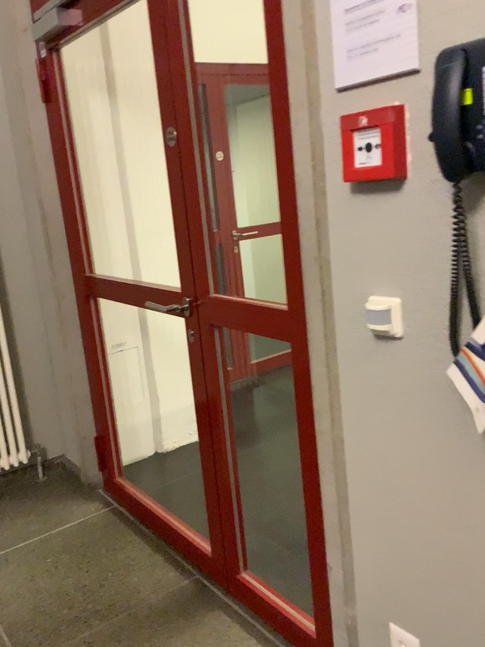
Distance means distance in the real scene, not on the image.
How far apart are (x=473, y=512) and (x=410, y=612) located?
1.17ft

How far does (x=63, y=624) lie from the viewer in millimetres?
2165

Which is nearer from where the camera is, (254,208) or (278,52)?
(278,52)

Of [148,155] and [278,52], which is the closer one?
[278,52]

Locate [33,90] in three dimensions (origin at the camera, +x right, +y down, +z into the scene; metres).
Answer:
(-0.95, -1.06, 2.80)

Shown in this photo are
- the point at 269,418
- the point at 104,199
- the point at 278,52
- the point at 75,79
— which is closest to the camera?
the point at 278,52

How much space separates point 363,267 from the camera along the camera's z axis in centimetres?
134

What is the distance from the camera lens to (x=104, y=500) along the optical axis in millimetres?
2999

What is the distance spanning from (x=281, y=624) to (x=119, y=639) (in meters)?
0.54

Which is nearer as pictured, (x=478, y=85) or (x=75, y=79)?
(x=478, y=85)

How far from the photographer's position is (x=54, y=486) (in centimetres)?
318

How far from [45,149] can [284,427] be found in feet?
6.56

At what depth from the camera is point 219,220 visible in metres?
1.99

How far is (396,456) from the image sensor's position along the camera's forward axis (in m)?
1.38

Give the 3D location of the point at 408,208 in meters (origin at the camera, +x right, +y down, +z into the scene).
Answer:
(0.32, -0.22, 1.21)

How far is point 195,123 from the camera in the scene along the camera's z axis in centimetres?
191

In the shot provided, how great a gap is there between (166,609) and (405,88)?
1868 millimetres

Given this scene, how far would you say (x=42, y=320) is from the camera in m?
3.24

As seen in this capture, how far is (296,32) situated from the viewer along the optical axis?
1316mm

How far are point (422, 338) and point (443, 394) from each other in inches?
4.5

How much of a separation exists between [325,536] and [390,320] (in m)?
0.63

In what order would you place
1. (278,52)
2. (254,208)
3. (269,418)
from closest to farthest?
1. (278,52)
2. (269,418)
3. (254,208)

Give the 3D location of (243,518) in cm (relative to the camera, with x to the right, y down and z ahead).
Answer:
(0, 84, 273)
